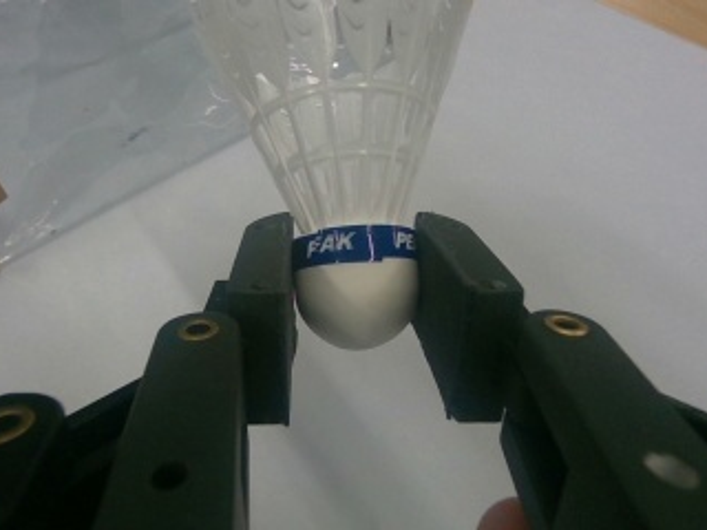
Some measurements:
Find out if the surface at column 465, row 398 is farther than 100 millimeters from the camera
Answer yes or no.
no

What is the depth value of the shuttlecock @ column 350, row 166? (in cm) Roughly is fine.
10

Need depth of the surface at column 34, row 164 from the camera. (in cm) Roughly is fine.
22

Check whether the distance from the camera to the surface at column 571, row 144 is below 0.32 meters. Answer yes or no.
yes

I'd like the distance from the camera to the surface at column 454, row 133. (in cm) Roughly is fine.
23

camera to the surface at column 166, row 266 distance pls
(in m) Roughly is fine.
0.19

